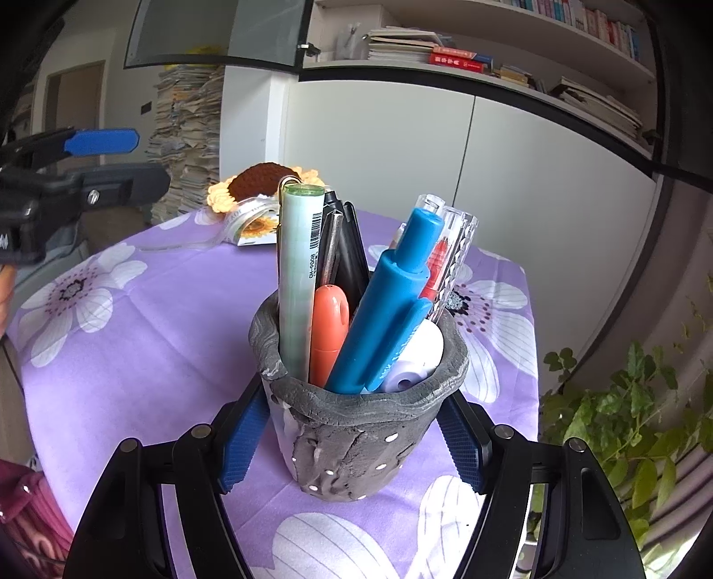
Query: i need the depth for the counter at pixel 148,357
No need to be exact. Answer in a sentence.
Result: The counter at pixel 148,357 has a depth from the camera of 175mm.
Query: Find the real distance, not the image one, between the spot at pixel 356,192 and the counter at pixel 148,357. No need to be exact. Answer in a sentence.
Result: The segment joining the spot at pixel 356,192 and the counter at pixel 148,357 has a length of 672mm.
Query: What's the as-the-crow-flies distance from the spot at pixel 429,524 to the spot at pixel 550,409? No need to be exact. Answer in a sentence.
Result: The spot at pixel 429,524 and the spot at pixel 550,409 are 447mm apart.
